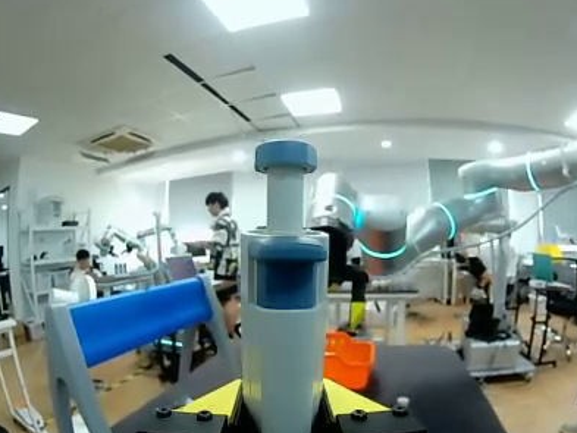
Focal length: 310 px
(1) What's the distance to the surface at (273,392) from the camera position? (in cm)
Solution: The surface at (273,392) lies at roughly 8.0 cm from the camera.
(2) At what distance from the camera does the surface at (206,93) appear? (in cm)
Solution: The distance from the camera to the surface at (206,93) is 298.0 cm.
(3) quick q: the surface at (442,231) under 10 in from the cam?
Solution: nope
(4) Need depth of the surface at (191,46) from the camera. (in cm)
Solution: Measured from the camera, the surface at (191,46) is 211.2 cm away.
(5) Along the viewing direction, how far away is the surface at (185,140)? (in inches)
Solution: The surface at (185,140) has a depth from the camera of 170.8 in.
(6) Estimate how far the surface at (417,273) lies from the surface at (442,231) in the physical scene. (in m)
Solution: The surface at (417,273) lies at a distance from the surface at (442,231) of about 4.777 m.
